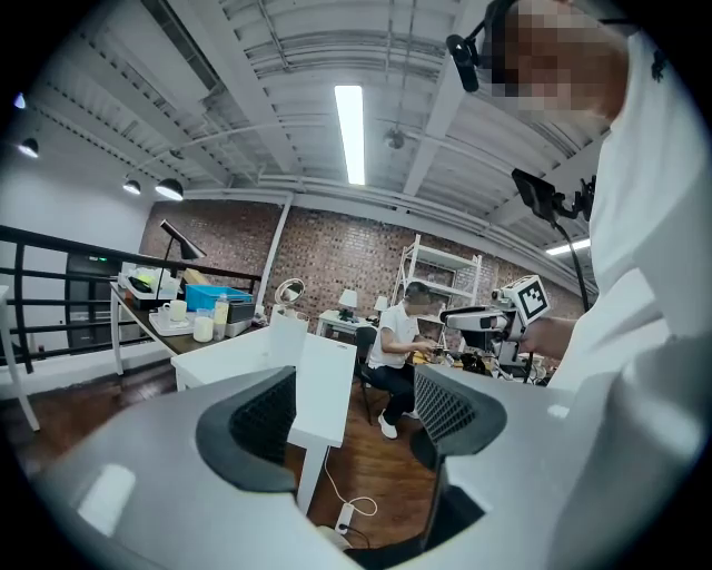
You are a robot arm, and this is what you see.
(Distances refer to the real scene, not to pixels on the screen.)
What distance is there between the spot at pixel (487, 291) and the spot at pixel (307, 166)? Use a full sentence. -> The distance of the spot at pixel (487, 291) from the spot at pixel (307, 166) is about 3.93 metres.
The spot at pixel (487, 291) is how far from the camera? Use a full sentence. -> The spot at pixel (487, 291) sits 2.62 metres from the camera.
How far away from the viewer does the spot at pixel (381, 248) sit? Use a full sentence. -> The spot at pixel (381, 248) lies at roughly 2.74 metres from the camera.
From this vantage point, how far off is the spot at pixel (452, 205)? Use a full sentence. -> Measured from the camera, the spot at pixel (452, 205) is 2.63 metres away.
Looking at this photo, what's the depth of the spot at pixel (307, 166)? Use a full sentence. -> Relative to the camera, the spot at pixel (307, 166) sits at a depth of 2.52 metres.
